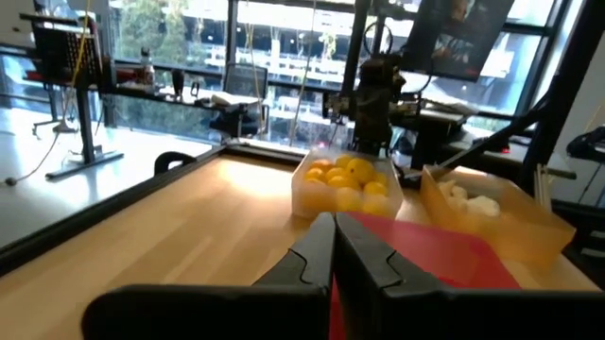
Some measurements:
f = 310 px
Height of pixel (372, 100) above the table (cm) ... 20.1
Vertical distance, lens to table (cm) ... 25.6
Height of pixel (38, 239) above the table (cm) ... 1.5
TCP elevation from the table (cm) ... 20.1
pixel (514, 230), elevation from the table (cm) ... 5.3
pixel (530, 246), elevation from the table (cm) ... 3.1
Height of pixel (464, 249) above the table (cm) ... 5.1
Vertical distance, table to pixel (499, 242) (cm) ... 2.8
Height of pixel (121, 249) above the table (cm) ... 0.0
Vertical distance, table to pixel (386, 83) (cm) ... 22.9
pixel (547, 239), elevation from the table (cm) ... 4.8
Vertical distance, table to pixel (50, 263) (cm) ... 0.0
